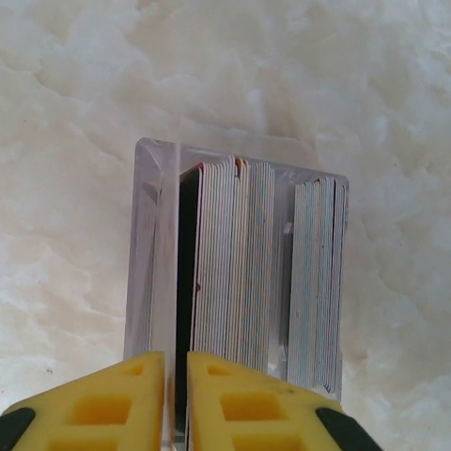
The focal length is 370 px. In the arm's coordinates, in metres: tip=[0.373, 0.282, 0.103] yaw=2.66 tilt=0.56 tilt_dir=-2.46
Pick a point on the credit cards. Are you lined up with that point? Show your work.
Credit cards: pixel (236, 263)
Going straight down, the gripper lands at: (131, 314)
Error right in the image ~ 0.024 m
Error up in the image ~ 0.026 m
Image right, in the arm's axes = (cos(yaw), sin(yaw)) = (cos(2.66), sin(2.66)) = (-0.886, 0.463)
Image up, in the arm's axes = (-sin(yaw), cos(yaw)) = (-0.463, -0.886)
Move = error right * image right + error up * image up = 0.024 * (-0.886, 0.463) + 0.026 * (-0.463, -0.886) = (-0.033, -0.012) m
New position = tip + move = (0.373, 0.282) + (-0.033, -0.012) = (0.340, 0.270) m
Length of the move = sqrt((-0.033)**2 + (-0.012)**2) = 0.035 m
Lined up (within 0.02 m)? 0.035 >= 0.02, so no
